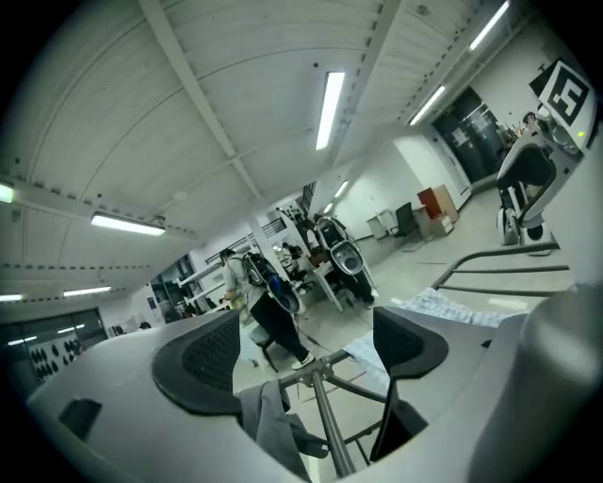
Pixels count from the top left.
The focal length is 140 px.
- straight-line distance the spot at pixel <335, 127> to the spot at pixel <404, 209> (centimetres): 215
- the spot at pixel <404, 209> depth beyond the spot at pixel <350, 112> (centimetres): 83
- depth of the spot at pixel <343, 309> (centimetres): 223
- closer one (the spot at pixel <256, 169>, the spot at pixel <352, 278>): spot at pixel <352, 278>
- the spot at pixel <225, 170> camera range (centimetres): 194
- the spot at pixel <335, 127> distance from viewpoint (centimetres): 222
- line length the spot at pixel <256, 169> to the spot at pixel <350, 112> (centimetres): 188
